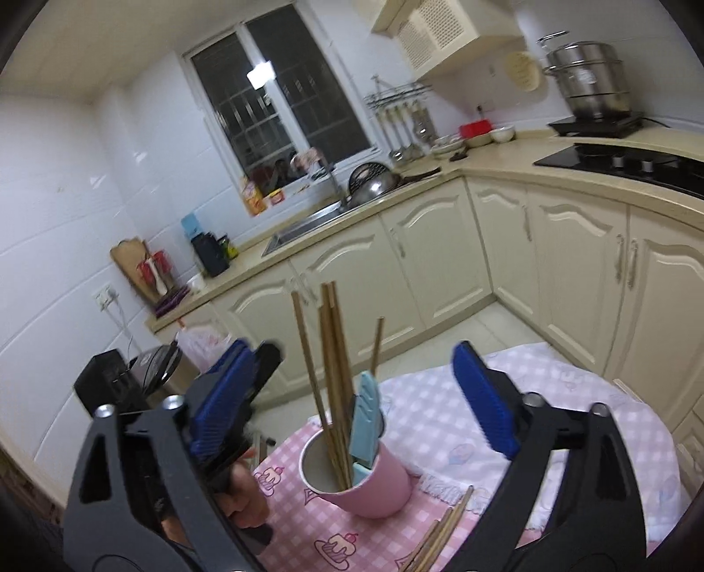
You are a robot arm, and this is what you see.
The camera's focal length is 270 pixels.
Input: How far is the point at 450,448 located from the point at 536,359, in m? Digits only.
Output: 0.16
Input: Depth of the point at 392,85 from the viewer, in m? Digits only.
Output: 1.42
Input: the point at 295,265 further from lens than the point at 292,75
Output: no
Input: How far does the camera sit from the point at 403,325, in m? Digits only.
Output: 1.34
